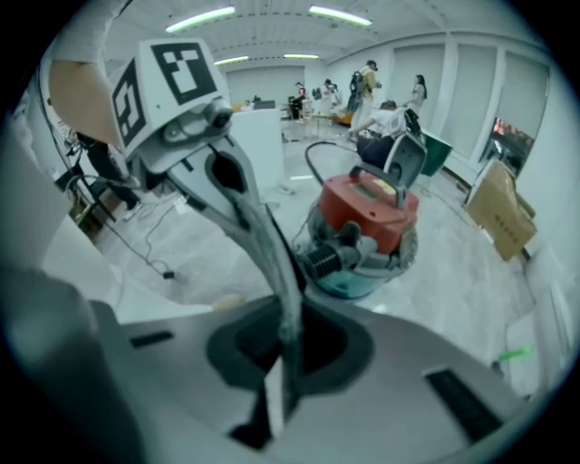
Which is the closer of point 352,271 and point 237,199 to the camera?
point 237,199

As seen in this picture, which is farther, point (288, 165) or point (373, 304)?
point (288, 165)

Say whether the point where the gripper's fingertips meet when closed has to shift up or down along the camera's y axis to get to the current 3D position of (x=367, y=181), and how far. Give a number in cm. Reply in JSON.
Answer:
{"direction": "up", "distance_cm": 16.4}

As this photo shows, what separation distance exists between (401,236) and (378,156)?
42.28 inches

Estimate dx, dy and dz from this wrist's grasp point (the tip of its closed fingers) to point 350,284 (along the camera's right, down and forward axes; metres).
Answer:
(0.172, 0.110, 0.260)

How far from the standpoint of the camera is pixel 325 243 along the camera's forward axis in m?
0.238

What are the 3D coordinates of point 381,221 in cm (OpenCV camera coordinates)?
(14.7, -1.1, 20.4)

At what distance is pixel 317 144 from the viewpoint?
202.5 cm

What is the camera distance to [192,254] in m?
0.672

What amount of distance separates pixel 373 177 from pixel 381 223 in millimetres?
176

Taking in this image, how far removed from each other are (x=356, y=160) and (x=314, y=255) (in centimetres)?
176.4

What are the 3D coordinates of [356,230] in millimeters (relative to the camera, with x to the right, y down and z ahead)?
(95, 4, 196)

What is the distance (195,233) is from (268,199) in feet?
1.832

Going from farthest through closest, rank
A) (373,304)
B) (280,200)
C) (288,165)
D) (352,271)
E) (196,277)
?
(288,165), (280,200), (196,277), (373,304), (352,271)

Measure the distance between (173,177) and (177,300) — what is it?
2.402 feet

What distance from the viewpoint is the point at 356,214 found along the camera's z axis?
0.217m

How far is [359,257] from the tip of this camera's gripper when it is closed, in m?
0.170

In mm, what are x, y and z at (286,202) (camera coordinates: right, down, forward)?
(-49, -184, 962)

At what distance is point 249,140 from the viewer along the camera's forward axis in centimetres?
82.0

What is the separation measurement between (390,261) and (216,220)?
307mm

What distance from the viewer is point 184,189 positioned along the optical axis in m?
0.097

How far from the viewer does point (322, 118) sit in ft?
6.665

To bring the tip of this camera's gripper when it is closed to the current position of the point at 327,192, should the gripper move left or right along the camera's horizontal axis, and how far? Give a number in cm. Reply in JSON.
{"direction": "right", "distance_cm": 7.6}

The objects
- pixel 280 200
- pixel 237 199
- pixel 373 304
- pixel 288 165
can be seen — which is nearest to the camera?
pixel 237 199

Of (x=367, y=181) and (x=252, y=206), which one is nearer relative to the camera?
(x=252, y=206)

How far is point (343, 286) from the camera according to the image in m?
0.393

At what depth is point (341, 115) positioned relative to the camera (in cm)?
371.6
